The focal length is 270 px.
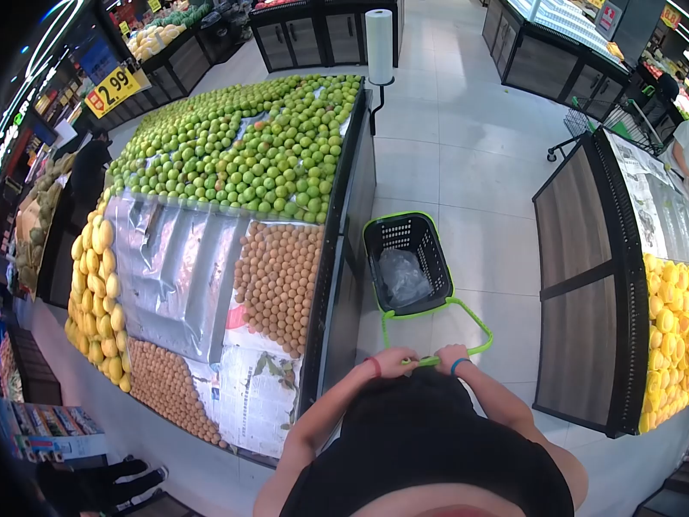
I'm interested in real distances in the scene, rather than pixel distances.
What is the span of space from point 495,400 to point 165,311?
0.926m

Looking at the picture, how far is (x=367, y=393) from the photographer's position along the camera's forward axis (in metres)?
0.688

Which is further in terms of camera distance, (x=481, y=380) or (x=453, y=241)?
(x=453, y=241)

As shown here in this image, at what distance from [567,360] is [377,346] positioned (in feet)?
3.837

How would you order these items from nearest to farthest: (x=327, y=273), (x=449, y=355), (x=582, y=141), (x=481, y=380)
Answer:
(x=481, y=380) < (x=449, y=355) < (x=327, y=273) < (x=582, y=141)

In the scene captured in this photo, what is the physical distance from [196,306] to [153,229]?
30.1 cm

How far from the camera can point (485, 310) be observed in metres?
1.573

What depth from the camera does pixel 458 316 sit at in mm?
1560

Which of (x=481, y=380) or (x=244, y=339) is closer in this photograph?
(x=481, y=380)

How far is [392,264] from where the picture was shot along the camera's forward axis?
152.2cm

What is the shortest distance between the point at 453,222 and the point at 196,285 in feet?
5.366

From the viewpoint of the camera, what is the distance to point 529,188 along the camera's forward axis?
1.774 meters

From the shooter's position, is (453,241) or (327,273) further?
(453,241)

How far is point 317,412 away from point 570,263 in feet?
5.115

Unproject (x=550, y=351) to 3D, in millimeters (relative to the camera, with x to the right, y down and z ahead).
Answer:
(1292, 600, 1243)

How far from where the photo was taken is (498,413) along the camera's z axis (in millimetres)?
419

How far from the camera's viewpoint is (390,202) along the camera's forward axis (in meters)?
1.851

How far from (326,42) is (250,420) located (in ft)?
11.021

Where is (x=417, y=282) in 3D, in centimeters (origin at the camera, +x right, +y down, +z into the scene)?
(39.7, 13.2, 140.9)

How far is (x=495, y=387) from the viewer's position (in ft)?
1.591

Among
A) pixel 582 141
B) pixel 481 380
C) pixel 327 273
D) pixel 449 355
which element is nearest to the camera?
pixel 481 380

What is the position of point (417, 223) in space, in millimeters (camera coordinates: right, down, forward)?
(404, -194, 1432)

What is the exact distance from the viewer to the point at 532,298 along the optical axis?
1.488m
